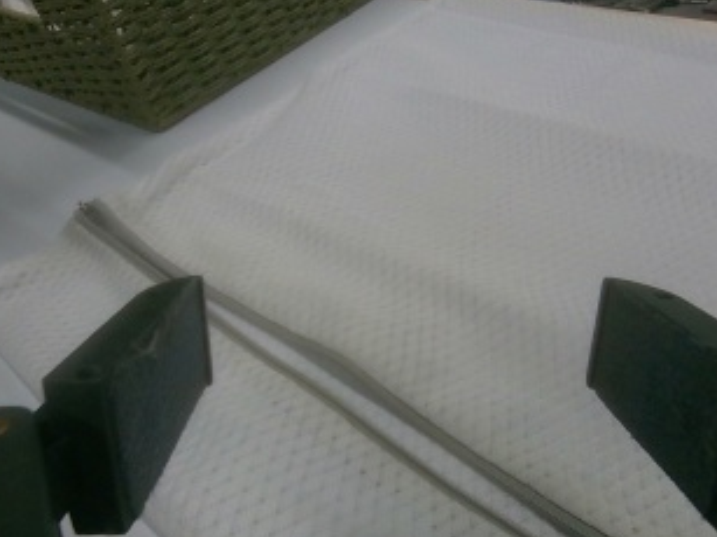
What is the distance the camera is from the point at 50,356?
24.2cm

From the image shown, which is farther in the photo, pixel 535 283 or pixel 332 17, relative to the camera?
pixel 332 17

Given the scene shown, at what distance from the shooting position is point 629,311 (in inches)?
3.53

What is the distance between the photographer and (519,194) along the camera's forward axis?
0.28 metres

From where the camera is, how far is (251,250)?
0.27m

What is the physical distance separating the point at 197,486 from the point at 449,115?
0.861 feet

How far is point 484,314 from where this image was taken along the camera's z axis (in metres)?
0.23

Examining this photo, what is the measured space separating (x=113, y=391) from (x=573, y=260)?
0.22m

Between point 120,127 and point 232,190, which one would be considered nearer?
point 232,190

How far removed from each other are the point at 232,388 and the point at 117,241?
0.433 feet

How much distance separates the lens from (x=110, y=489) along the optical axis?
0.07 meters

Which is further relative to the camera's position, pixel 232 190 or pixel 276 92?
pixel 276 92

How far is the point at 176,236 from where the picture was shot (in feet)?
0.94

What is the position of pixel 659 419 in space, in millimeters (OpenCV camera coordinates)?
(49, 25, 83)

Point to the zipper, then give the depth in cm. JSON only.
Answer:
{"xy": [325, 379], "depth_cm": 21.2}

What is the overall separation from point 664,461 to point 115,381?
0.276ft

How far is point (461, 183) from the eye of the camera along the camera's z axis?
11.34 inches

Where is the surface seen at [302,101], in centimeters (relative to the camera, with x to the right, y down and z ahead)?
(-4.1, -12.2, 37.1)
